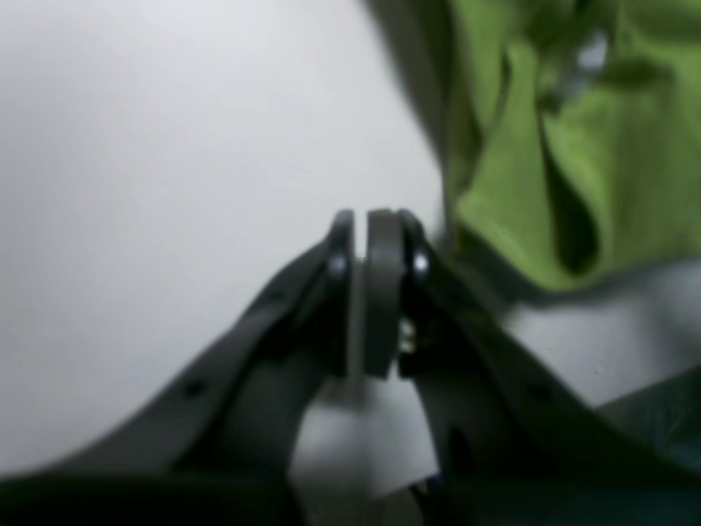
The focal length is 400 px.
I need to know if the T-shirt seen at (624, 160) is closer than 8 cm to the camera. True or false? False
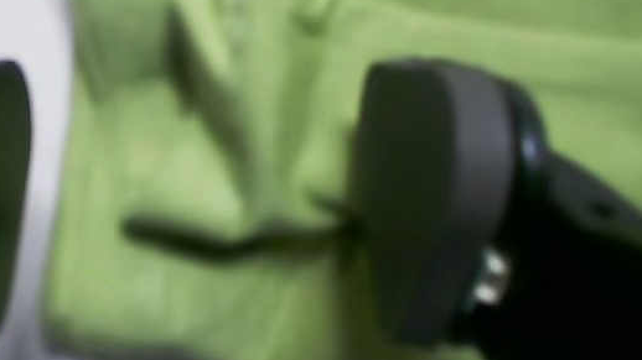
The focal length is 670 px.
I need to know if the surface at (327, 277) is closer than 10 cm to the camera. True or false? False
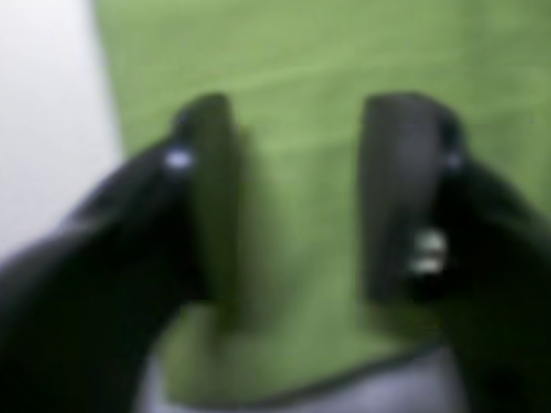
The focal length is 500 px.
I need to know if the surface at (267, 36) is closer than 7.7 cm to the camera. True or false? False
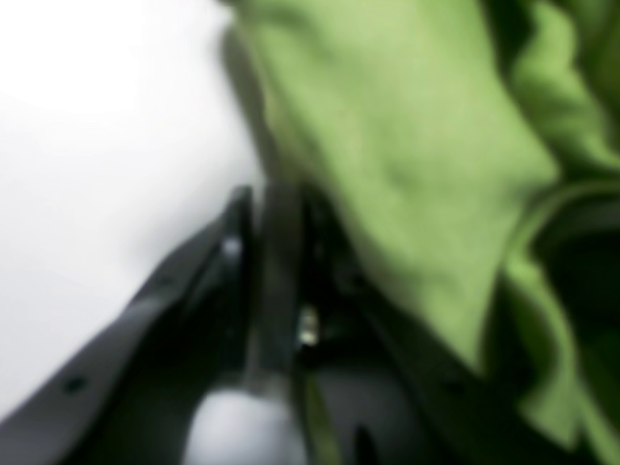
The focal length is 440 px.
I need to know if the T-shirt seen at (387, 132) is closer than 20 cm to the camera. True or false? True
